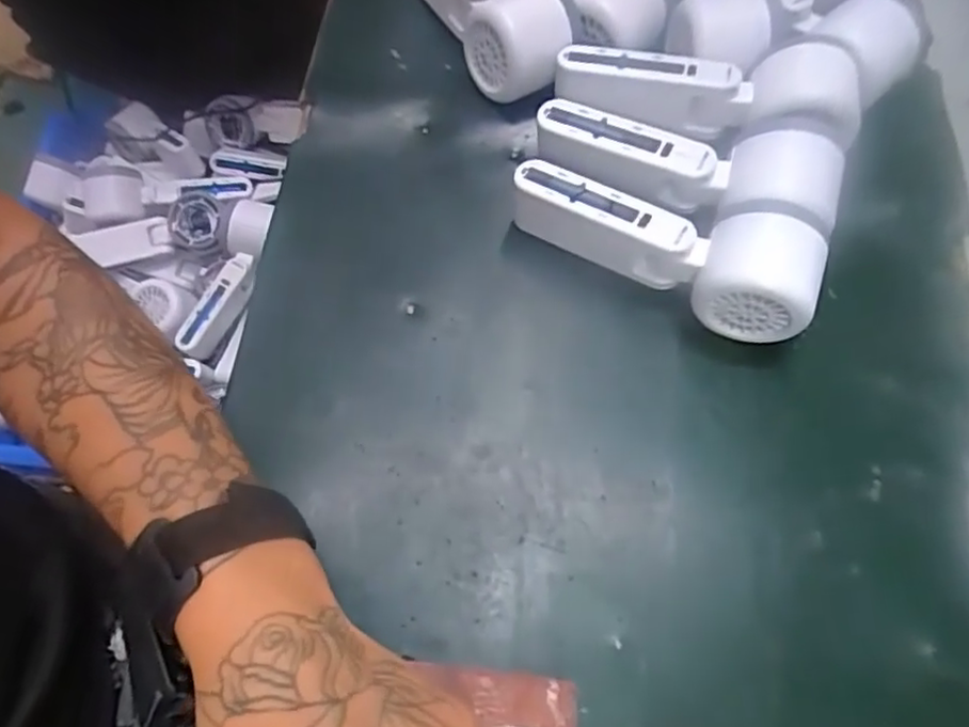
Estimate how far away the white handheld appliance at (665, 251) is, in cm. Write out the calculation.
Endpoints: (514, 221), (820, 291)
Real span ≈ 16.7 cm
Span in pixels = √((820 - 514)² + (291 - 221)²) = 314 px
Focal length ≈ 700 px
Depth = focal length × real span / span in pixels = 700 × 16.7 / 314 = 37.2 cm
